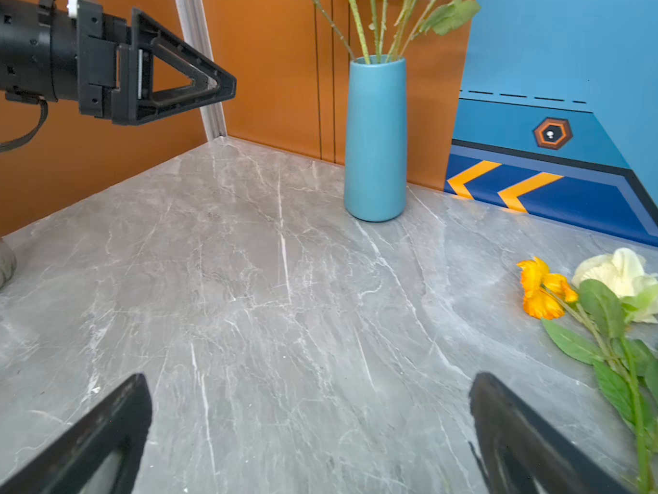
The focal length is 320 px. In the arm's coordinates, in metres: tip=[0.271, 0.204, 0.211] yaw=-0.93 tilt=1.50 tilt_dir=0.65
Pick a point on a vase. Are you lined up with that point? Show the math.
Vase: at (376, 103)
Going straight down, the gripper lands: below the picture
Gap right in the picture ≈ 0.090 m
Gap up in the picture ≈ 0.365 m
Picture right, in the arm's axes = (cos(yaw), sin(yaw)) = (cos(-0.93), sin(-0.93)) = (0.598, -0.802)
Picture up, in the arm's axes = (-sin(yaw), cos(yaw)) = (0.802, 0.598)
Move = gap right × picture right + gap up × picture up = 0.090 × (0.598, -0.802) + 0.365 × (0.802, 0.598) = (0.347, 0.146) m
New position = tip + move = (0.271, 0.204) + (0.347, 0.146) = (0.618, 0.350) m
Length of the move = √(0.347² + 0.146²) = 0.376 m
Lined up (within 0.02 m)? 0.376 ≥ 0.02, so no
